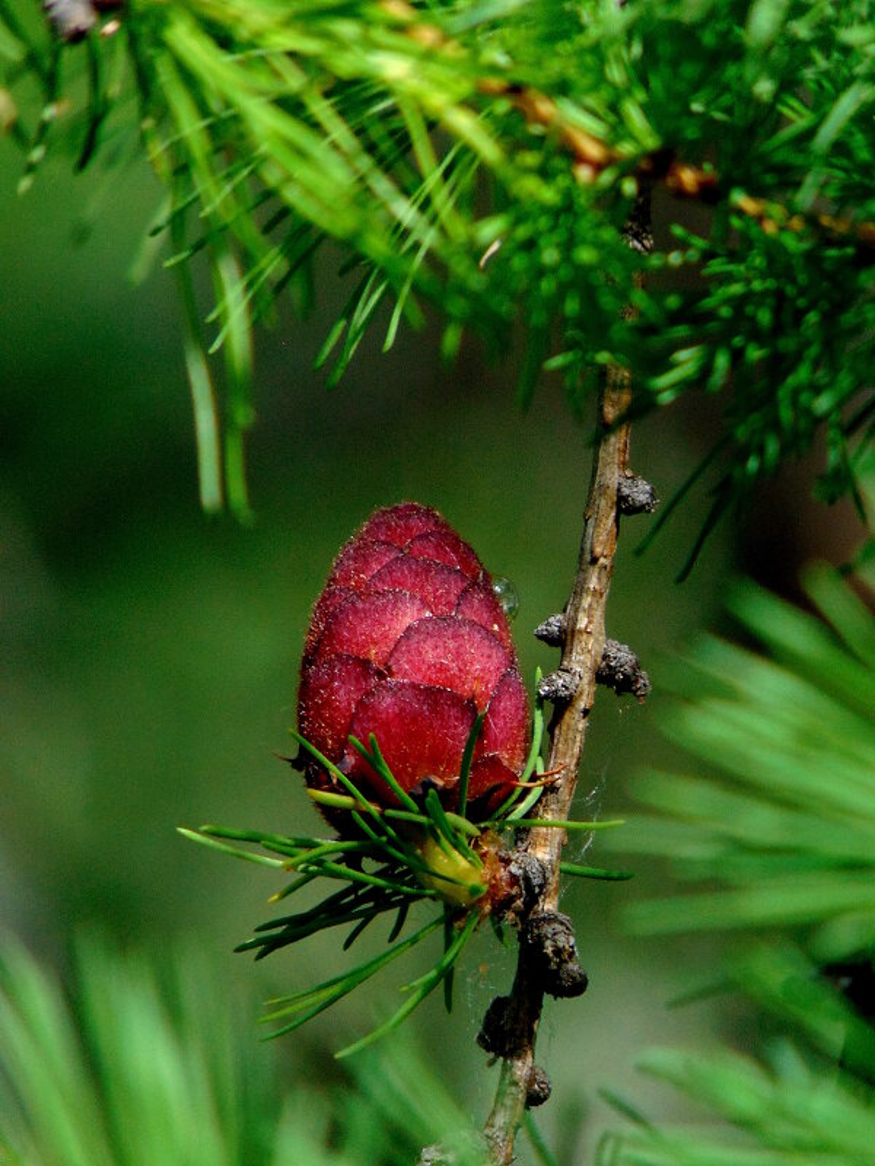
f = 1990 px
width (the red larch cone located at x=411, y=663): 0.5 inches
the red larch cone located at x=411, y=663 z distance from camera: 4.9 inches
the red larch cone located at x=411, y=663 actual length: 0.8 inches
